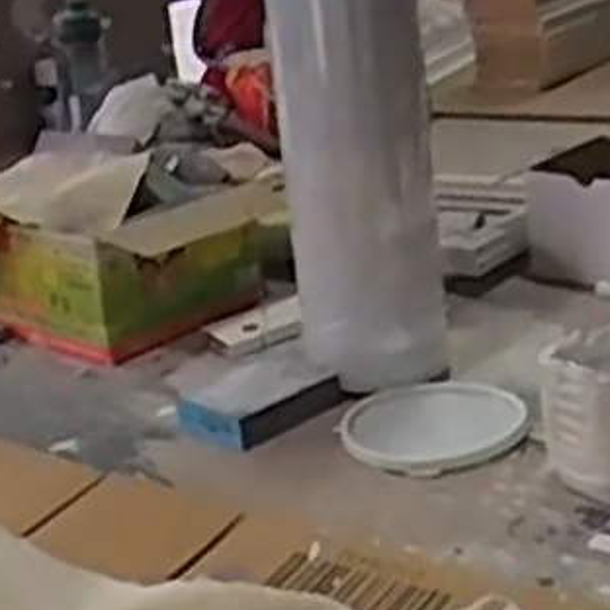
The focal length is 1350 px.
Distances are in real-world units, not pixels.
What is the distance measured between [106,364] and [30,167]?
9.91 inches

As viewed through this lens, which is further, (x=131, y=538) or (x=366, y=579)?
(x=131, y=538)

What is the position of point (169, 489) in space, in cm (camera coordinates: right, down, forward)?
(-8.9, 12.0, 89.0)

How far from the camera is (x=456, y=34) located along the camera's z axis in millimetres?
2023

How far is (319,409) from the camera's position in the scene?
994mm

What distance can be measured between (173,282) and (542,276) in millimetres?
335

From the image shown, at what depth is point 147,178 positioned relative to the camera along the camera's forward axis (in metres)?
1.18

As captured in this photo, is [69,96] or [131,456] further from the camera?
[69,96]

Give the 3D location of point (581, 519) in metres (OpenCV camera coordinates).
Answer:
(0.165, 0.127, 0.817)

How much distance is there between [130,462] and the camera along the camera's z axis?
0.94m

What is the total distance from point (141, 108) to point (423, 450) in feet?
2.92

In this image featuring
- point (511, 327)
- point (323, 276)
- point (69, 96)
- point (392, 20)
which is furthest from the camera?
point (69, 96)

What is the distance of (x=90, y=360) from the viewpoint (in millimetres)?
1112

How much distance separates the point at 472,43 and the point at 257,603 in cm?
144.8

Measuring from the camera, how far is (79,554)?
2.763ft

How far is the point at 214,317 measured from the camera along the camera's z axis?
1.15 meters

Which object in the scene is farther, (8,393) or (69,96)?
(69,96)

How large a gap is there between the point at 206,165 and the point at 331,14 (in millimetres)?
339

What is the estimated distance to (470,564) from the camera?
76.5 cm

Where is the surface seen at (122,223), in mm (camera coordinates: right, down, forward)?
(-152, -68, 1122)

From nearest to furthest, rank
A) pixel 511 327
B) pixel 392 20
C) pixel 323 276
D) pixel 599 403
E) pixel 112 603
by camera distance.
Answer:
pixel 112 603, pixel 599 403, pixel 392 20, pixel 323 276, pixel 511 327

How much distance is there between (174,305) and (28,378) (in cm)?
13.6

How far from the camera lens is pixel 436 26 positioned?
2063 millimetres
